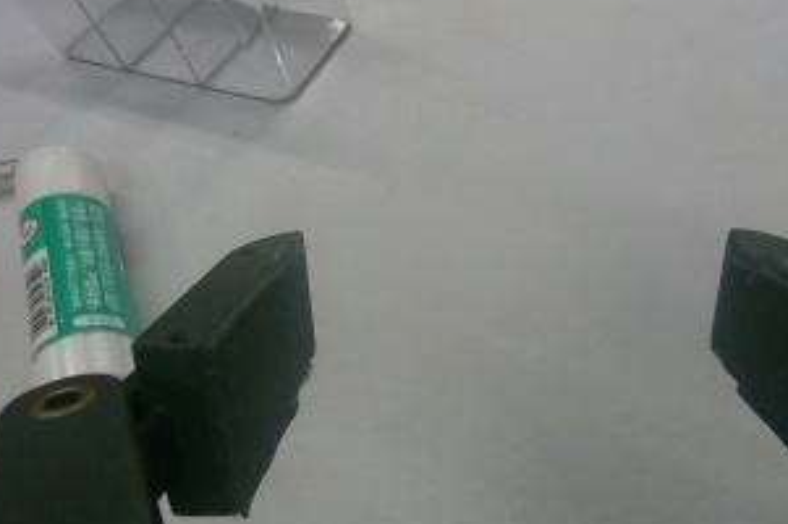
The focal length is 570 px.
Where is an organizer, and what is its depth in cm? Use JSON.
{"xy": [229, 24], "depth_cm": 19.9}
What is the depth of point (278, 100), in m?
0.23
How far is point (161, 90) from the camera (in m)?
0.24
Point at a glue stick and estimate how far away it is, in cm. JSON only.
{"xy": [79, 299], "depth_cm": 15.4}
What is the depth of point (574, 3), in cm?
25.1
